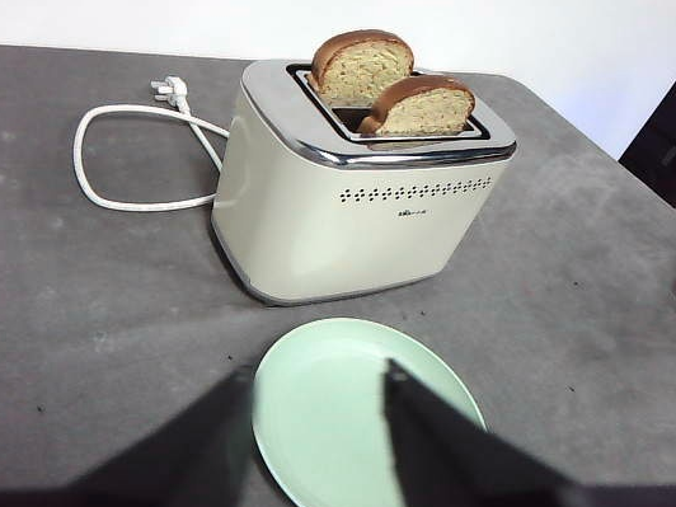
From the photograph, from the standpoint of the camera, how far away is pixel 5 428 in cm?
38.2

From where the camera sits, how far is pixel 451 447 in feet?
0.29

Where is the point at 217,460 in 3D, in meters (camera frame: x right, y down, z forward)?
(-0.020, 0.035, 0.096)

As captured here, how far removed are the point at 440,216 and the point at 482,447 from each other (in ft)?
1.47

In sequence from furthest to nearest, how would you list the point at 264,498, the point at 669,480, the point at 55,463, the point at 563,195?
the point at 563,195, the point at 669,480, the point at 264,498, the point at 55,463

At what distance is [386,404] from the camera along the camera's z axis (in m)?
0.12

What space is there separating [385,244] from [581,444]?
259 millimetres

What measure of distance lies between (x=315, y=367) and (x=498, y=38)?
0.92m

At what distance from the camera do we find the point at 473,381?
55.0cm

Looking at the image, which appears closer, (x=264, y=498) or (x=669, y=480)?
(x=264, y=498)

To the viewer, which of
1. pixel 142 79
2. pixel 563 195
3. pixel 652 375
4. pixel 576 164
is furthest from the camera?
pixel 576 164

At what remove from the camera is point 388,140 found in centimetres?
45.7

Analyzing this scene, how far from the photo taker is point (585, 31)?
1282mm

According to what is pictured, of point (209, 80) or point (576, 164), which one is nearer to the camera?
point (209, 80)

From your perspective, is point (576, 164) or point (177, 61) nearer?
point (177, 61)

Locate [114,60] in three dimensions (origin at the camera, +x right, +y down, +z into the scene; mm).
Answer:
(-300, -260, 774)

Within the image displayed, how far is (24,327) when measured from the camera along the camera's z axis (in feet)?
1.45

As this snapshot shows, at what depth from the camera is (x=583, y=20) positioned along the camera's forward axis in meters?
1.25

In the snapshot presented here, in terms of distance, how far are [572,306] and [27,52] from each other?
73.8 centimetres

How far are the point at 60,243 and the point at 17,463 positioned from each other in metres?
0.21

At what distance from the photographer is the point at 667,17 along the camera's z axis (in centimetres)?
139.3

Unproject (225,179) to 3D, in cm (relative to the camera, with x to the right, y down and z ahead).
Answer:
(-10.4, -6.8, 53.0)

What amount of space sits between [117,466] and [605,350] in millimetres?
661
